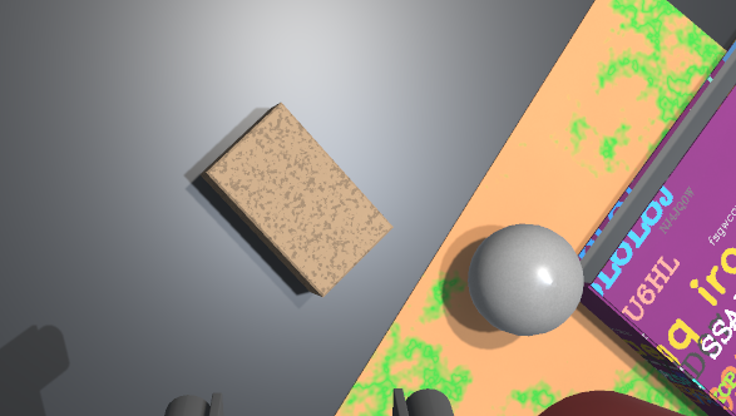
[request] Please compare the ball at pixel (525, 280) and the book at pixel (735, 244) and say which is nearer to the camera.
A) the book
B) the ball
[reply] B
[request] Which is farther away in this picture, point (554, 54) or the box at pixel (297, 201)?
A) point (554, 54)
B) the box at pixel (297, 201)
[reply] A
[request] What's the camera depth reading for point (70, 261)?
A) 30.4 centimetres
B) 19.6 centimetres
[reply] A
[request] I want to know how far point (680, 57) is from the camera.
A) 66.7 centimetres
B) 21.7 centimetres
C) 38.0 centimetres
D) 12.3 centimetres
[reply] C
[request] distance camera point (64, 43)
A) 44.7 centimetres
B) 30.3 centimetres
[reply] B
[request] How far off is point (344, 270) from whoever took this picture?
A) 19.5 centimetres
B) 31.4 centimetres
C) 12.1 centimetres
[reply] B
